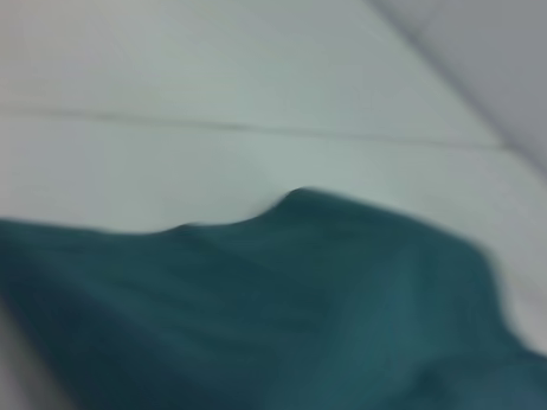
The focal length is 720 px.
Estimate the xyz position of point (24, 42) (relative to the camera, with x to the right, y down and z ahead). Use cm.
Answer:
(-15.5, -10.1, 44.2)

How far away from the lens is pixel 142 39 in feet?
1.769

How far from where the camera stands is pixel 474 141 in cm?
84.5

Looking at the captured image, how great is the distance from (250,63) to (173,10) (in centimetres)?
8.0

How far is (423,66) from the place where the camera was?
941mm

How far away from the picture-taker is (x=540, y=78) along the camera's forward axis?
845 mm

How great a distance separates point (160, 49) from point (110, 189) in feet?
0.635

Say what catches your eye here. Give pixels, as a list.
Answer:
- shirt (308, 353)

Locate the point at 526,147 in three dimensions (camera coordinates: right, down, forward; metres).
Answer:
(0.290, -0.066, 0.858)

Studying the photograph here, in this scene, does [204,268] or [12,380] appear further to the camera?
[204,268]

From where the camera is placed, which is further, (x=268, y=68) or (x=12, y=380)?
(x=268, y=68)

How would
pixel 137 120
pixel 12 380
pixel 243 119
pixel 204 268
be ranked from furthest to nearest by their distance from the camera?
pixel 243 119 > pixel 137 120 > pixel 204 268 > pixel 12 380

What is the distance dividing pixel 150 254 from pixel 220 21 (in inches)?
14.03

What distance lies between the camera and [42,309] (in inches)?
11.35

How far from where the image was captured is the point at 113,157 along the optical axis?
408mm

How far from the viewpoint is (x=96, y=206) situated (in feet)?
1.204

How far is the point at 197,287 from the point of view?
1.160 ft

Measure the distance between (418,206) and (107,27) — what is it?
289 millimetres
